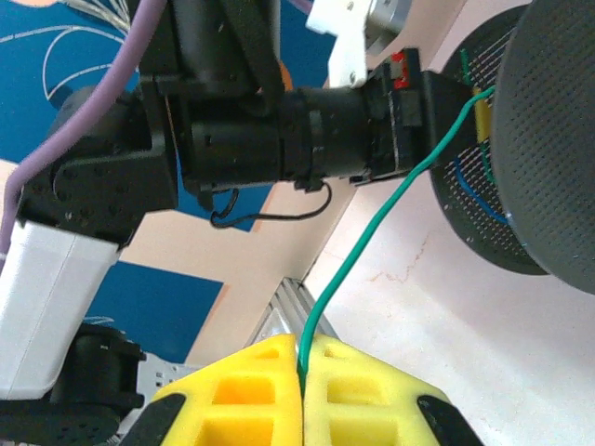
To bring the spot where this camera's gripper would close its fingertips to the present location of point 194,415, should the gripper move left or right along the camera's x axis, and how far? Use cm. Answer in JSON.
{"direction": "left", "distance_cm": 1.7}

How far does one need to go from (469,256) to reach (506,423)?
186mm

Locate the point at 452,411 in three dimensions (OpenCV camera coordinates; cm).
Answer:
(2.6, 3.1, 5.9)

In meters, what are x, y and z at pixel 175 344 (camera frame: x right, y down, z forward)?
(-0.259, 0.261, 0.783)

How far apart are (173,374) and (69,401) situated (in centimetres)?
11.4

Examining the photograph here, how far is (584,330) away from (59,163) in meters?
0.443

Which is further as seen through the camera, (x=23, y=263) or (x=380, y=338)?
(x=380, y=338)

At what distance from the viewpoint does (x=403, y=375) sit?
7.1 cm

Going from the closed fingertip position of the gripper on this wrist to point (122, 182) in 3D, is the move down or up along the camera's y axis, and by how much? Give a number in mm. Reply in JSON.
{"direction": "up", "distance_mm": 54}

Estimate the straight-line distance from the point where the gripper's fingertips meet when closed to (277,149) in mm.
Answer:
128

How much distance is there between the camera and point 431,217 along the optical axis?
1.726ft

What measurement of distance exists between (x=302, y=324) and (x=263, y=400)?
2.137 feet

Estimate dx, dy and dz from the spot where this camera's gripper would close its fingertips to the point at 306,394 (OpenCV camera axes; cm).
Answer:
(0.1, -0.4, -3.0)

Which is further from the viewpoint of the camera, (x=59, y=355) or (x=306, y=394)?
(x=59, y=355)

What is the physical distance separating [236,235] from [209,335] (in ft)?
0.845

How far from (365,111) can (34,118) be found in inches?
20.07

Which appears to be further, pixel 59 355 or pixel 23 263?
pixel 59 355

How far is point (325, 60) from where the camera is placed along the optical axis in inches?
24.17

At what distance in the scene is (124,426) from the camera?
329 millimetres

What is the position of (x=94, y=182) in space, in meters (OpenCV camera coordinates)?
(-0.098, -0.020, 0.176)

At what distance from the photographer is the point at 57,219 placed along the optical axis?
189mm

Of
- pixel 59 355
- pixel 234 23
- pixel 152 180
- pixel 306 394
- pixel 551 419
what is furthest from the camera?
pixel 551 419

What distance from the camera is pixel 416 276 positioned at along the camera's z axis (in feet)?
1.706

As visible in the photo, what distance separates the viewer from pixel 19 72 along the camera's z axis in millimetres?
479

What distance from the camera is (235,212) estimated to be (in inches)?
26.99

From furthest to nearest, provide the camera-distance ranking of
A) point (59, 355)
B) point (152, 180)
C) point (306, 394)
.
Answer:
point (59, 355), point (152, 180), point (306, 394)

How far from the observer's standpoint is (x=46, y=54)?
1.576ft
